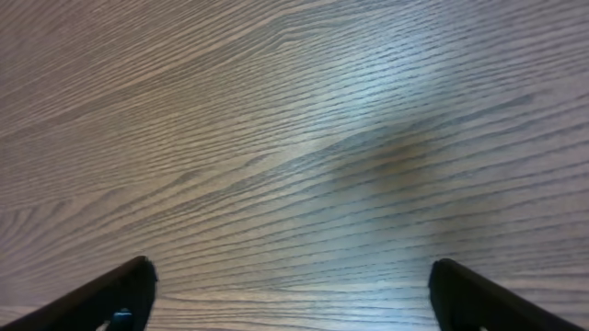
between the surface at (281, 241) and the surface at (63, 39) which is further from camera
A) the surface at (63, 39)
B) the surface at (281, 241)
A

How far from the camera would you say the surface at (556, 256) is?
A) 0.387 m
B) 0.762 m
C) 0.197 m
D) 1.500 m
C

Not the pixel distance, the real one: how far is the surface at (370, 237) from the surface at (281, 241)?
A) 0.076 m
B) 0.162 m
A

Less than 0.092 m between the lens and the surface at (437, 134)?
A) No
B) Yes
A

I want to know how far the surface at (263, 291) is from the camera.
A) 0.272 m
B) 0.091 m
C) 0.053 m
D) 0.158 m
A

how far is the surface at (460, 140) from the surface at (556, 256) in real life
A) 0.187 m
B) 0.098 m
B

Depth of the surface at (370, 237) from the viewer?
A) 0.234 m
B) 0.109 m
C) 0.503 m
D) 1.079 m
A

